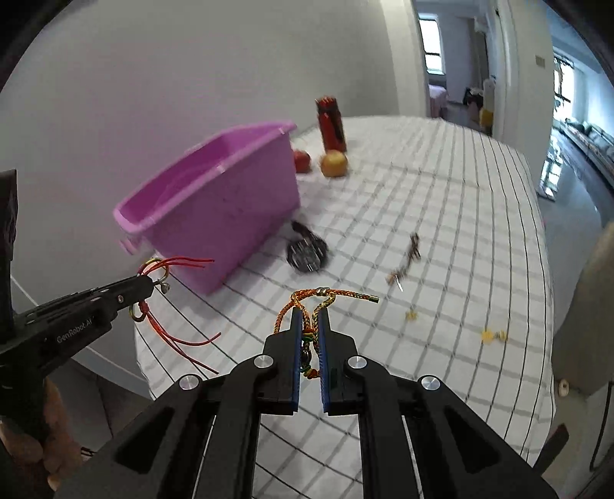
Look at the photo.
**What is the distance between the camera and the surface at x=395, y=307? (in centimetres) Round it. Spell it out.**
thirty-one centimetres

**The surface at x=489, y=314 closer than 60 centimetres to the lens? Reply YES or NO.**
YES

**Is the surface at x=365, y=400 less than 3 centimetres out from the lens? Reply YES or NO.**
NO

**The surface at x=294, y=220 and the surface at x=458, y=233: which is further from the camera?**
the surface at x=294, y=220

